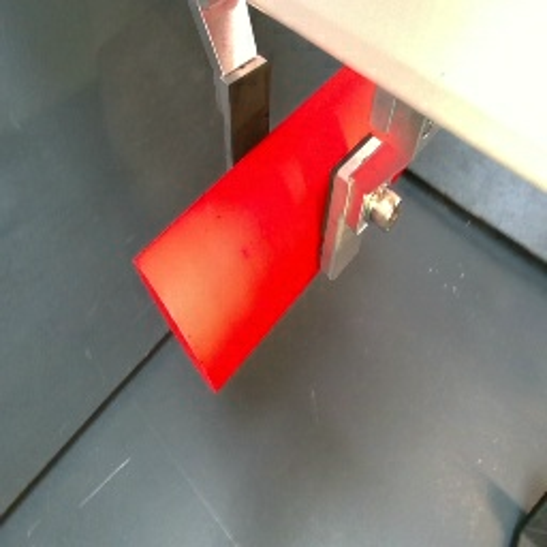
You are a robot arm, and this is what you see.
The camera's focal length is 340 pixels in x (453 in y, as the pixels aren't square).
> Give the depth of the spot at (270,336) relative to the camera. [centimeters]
22.8cm
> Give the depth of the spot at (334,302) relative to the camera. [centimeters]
24.1cm
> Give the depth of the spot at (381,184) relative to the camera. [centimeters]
11.8cm
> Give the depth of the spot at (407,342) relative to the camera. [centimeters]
22.8cm
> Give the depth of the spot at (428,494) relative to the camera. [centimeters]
18.7cm
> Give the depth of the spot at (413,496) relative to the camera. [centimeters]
18.6cm
